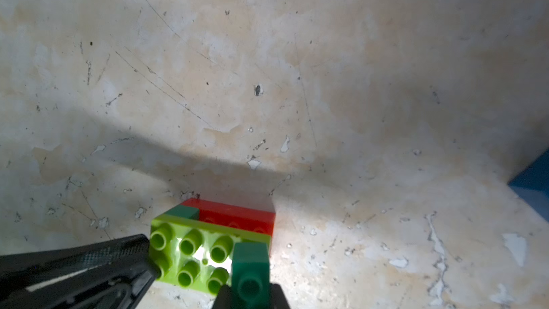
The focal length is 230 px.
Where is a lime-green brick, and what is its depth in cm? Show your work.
Pixel: (192, 246)
Opposite edges: (199, 290), (213, 224)
Size in the image = sqrt((213 - 199)^2 + (290 - 224)^2) = 67 px
Actual size ≈ 3.2 cm
Distance = focal length * actual size / size in the image = 230 * 3.2 / 67 = 11.0 cm
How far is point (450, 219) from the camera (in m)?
0.135
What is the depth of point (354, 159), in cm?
14.2
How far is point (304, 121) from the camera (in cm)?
14.5
